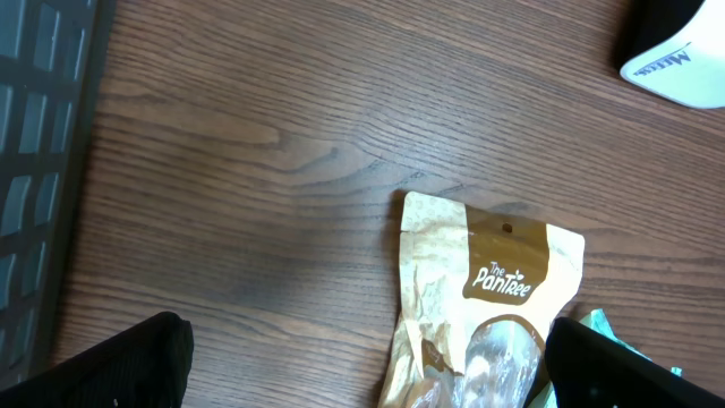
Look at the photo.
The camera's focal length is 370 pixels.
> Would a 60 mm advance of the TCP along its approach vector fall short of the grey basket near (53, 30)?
Yes
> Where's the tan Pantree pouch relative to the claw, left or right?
Right
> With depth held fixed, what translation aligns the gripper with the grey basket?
134 mm to the left, 71 mm up
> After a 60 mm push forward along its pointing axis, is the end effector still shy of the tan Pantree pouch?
Yes
